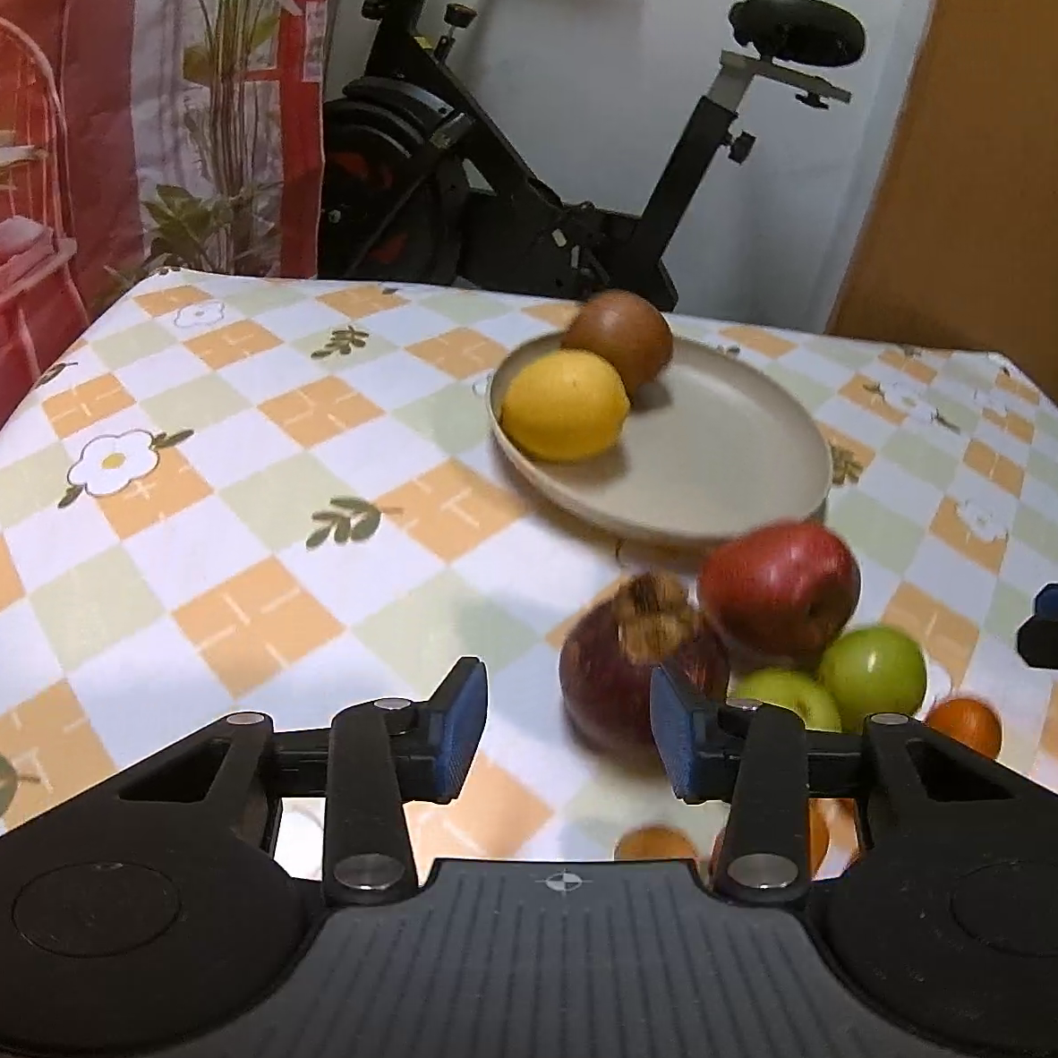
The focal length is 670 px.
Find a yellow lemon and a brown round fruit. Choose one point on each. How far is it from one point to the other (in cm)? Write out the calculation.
Yellow lemon: pixel (566, 404), depth: about 31.1 cm
Brown round fruit: pixel (619, 332), depth: about 36.7 cm
Difference across the image: about 5.9 cm
Depth difference = 36.7 - 31.1 = 5.6 cm
Distance = sqrt(difference across the image^2 + depth difference^2) = sqrt(5.9^2 + 5.6^2) = 8.1 cm
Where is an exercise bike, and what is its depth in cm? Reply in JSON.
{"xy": [507, 167], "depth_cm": 100.4}
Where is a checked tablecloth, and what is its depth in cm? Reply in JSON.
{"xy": [239, 466], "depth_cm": 31.1}
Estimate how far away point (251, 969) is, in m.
0.04
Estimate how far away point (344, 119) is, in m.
1.01
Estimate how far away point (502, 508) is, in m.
0.32
